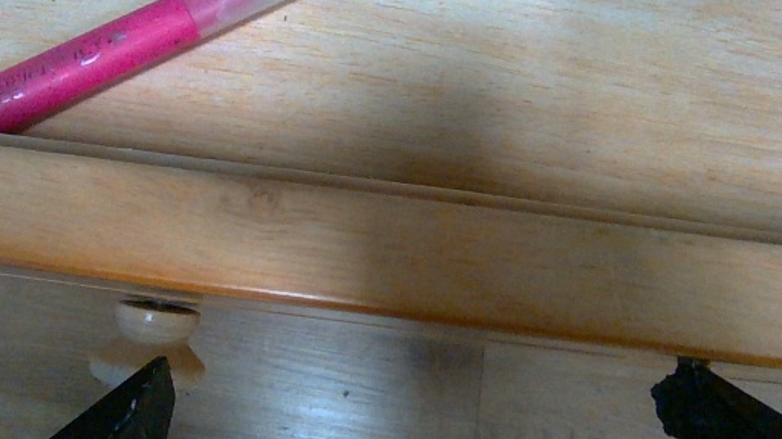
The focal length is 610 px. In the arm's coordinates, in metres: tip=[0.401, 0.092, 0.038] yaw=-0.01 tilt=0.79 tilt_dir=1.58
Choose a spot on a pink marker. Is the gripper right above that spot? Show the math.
Pink marker: pixel (107, 48)
Going straight down, the gripper lands at: (378, 396)
Error right in the picture ~ -0.074 m
Error up in the picture ~ 0.082 m
Picture right, in the arm's axes = (cos(yaw), sin(yaw)) = (cos(-0.01), sin(-0.01)) = (1.000, -0.010)
Picture up, in the arm's axes = (-sin(yaw), cos(yaw)) = (0.010, 1.000)
Move = error right * picture right + error up * picture up = -0.074 * (1.000, -0.010) + 0.082 * (0.010, 1.000) = (-0.073, 0.083) m
Target = tip + move = (0.401, 0.092) + (-0.073, 0.083) = (0.328, 0.175) m
Length of the move = sqrt((-0.073)**2 + 0.083**2) = 0.111 m
Lined up (within 0.02 m)? 0.111 >= 0.02, so no
